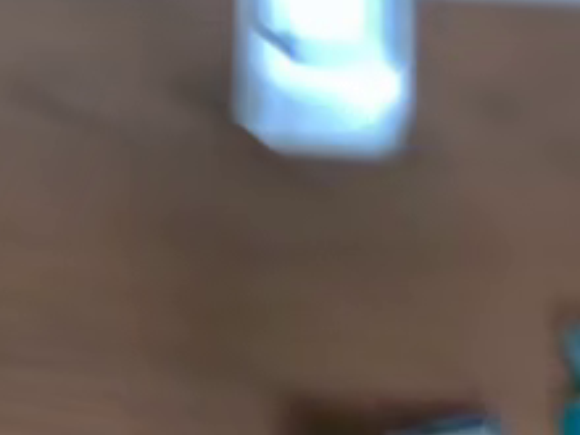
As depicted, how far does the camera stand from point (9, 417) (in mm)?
453

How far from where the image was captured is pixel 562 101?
24.02 inches

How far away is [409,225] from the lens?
1.780ft

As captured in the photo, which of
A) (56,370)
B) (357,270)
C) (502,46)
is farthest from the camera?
(502,46)

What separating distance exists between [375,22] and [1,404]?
1.004 ft

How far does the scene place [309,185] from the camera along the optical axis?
1.796ft

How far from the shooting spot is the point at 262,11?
52.7 cm

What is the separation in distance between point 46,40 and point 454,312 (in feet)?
1.06

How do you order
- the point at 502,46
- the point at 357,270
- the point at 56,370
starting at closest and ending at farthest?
the point at 56,370
the point at 357,270
the point at 502,46

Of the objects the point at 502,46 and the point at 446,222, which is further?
the point at 502,46

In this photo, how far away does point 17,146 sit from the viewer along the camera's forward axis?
1.749 feet

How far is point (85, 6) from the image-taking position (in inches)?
23.37

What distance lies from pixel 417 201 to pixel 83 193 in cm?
21.0

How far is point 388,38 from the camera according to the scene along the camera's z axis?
1.705 ft

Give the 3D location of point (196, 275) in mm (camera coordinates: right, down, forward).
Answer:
(-55, 34, 507)

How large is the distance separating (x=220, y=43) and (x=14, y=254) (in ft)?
0.67

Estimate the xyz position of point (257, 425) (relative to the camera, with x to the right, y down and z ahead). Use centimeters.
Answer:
(-1.8, 11.3, 46.9)

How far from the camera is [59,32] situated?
57.9 cm

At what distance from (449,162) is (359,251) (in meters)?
0.10

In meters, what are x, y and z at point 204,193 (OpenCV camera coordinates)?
(-0.053, -0.015, 0.534)

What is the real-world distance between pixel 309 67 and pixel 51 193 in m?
0.17

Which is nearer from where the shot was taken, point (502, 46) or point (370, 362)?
point (370, 362)
